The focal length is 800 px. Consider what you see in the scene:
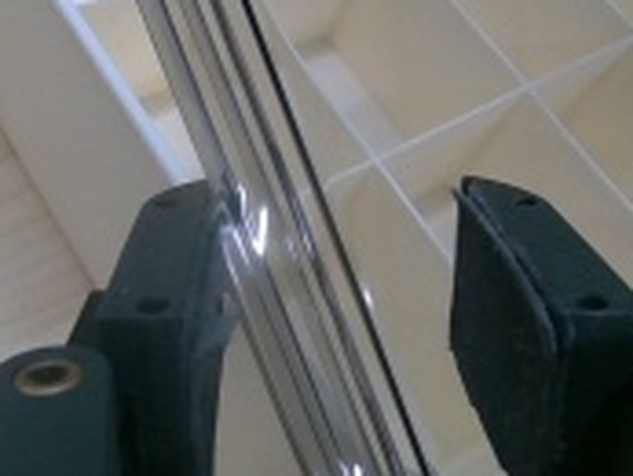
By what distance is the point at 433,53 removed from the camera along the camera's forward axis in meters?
0.229

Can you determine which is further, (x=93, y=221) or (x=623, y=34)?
(x=623, y=34)

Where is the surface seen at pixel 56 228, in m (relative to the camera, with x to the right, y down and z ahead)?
(-0.066, -0.002, 0.197)

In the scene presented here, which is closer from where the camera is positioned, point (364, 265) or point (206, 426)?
point (206, 426)

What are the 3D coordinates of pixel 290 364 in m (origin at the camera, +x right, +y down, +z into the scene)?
(-0.003, 0.014, 0.091)

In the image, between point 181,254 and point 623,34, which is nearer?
point 181,254

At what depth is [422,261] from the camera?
182 millimetres

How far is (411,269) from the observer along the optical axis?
0.607ft

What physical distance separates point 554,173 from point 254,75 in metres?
0.142

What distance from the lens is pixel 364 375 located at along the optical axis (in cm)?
8.9

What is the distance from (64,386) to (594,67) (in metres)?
0.212

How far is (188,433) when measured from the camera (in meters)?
0.075

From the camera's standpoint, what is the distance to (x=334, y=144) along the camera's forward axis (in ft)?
0.607

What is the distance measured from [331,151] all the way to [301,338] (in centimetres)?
10.0

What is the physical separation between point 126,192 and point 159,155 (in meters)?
0.031

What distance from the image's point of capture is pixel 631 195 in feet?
0.858

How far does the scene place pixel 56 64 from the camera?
0.501ft

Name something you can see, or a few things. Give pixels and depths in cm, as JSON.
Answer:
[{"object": "cream gridded plastic box", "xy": [20, 45], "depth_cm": 16.5}]
